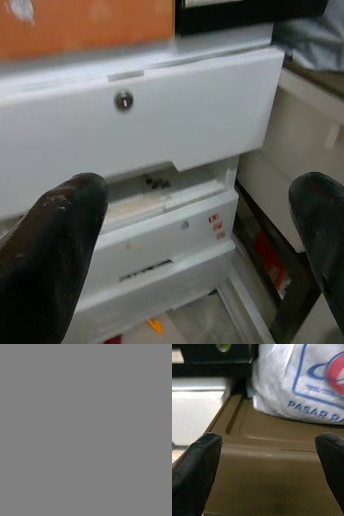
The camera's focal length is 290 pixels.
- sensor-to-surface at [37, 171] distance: 31.3cm
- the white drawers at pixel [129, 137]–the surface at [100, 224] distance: 23.7cm
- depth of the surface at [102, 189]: 9.6cm
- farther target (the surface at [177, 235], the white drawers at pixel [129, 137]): the surface at [177, 235]
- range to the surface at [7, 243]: 6.3cm
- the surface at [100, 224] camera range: 9.6cm
